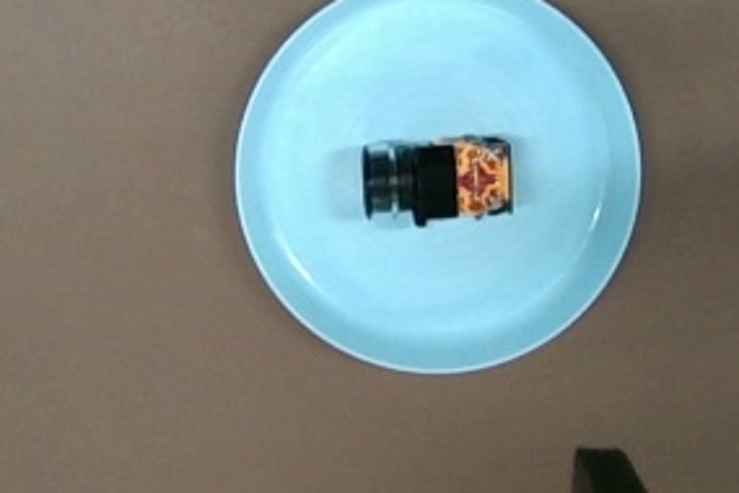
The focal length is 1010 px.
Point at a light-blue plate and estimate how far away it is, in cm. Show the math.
Pixel: (421, 58)
Opposite edges: (237, 173), (639, 173)
Size in pixels = 639 − 237 = 402 px
Physical size ≈ 18.5 cm
Depth = focal length × physical size / size in pixels = 1010 × 18.5 / 402 = 46.5 cm
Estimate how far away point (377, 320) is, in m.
0.480
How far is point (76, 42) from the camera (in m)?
0.478
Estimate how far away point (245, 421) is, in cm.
49.5
